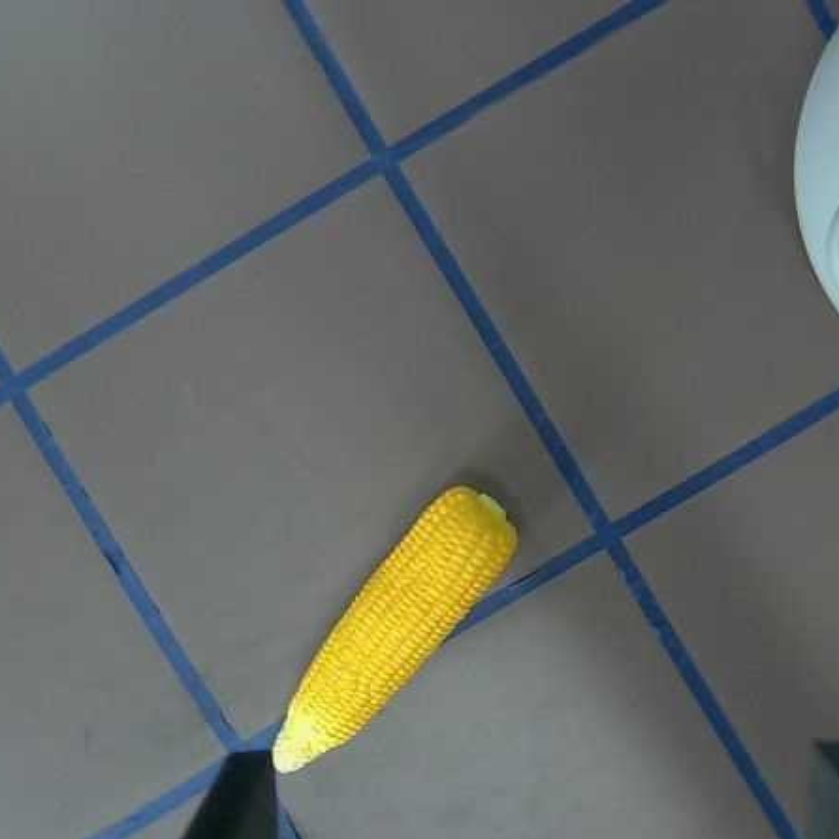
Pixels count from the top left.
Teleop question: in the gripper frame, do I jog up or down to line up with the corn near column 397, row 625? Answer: Down
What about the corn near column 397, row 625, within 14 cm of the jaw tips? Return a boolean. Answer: False
